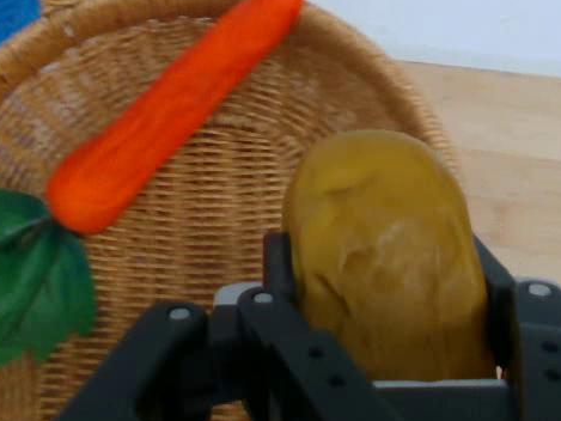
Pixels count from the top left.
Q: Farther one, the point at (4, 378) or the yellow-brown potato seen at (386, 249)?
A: The point at (4, 378) is more distant.
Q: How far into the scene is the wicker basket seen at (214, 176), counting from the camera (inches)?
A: Depth: 15 in.
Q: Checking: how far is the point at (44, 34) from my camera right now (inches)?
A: 14 in, roughly.
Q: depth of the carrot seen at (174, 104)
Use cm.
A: It's roughly 33 cm from the lens.
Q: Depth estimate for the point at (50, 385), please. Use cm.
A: That's 37 cm.
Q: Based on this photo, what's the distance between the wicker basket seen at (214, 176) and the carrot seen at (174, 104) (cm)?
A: Looks like 6 cm.
